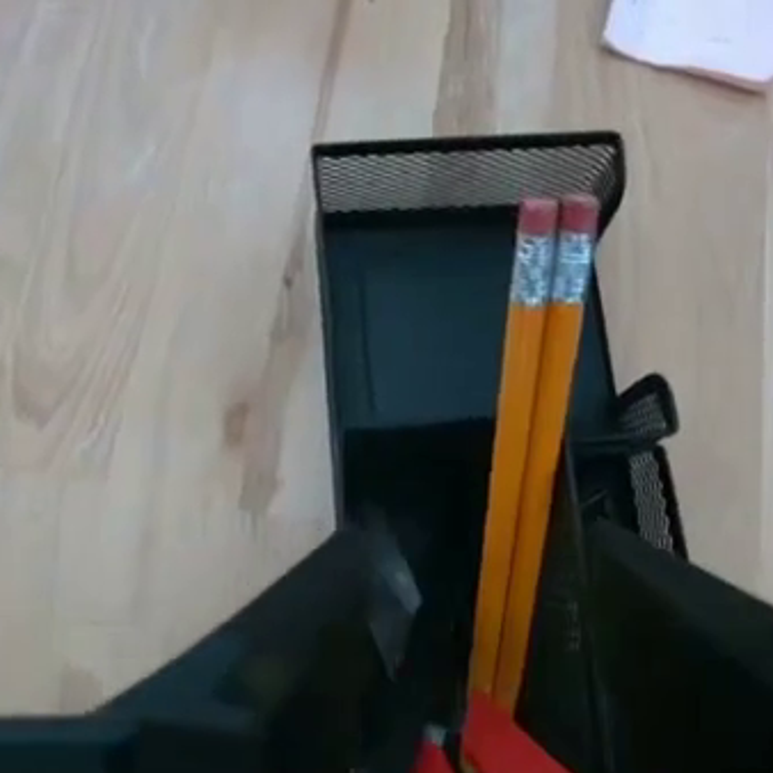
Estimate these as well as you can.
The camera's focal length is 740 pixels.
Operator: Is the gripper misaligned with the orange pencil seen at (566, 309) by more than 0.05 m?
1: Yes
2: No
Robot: 2
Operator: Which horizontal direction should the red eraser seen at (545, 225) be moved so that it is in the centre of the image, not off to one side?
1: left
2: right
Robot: 1
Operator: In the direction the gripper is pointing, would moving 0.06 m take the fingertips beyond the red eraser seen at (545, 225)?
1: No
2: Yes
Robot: 2
